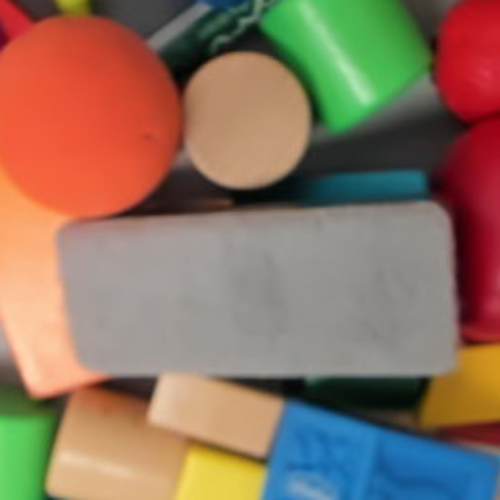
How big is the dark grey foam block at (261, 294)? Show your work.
Physical size ≈ 12.5 cm
Endpoints: (68, 304), (454, 286)
Apparent size = √((454 − 68)² + (304 − 286)²) = 386 px
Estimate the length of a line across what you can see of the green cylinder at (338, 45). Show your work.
Physical size ≈ 4.0 cm
Endpoints: (298, 73), (402, 4)
Apparent size = √((402 − 298)² + (73 − 4)²) = 125 px
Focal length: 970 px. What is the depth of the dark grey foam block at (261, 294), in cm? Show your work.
Distance = focal length × physical size / apparent size = 970 × 12.5 / 386 = 31.4 cm
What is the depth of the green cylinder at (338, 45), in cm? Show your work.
Distance = focal length × physical size / apparent size = 970 × 4.0 / 125 = 31.0 cm
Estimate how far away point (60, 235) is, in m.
0.32
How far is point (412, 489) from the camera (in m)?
0.31
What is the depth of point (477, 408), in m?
0.35
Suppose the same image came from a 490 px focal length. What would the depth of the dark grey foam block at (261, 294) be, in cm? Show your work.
Distance = focal length × physical size / apparent size = 490 × 12.5 / 386 = 15.9 cm
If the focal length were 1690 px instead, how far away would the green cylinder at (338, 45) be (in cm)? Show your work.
Distance = focal length × physical size / apparent size = 1690 × 4.0 / 125 = 54.1 cm
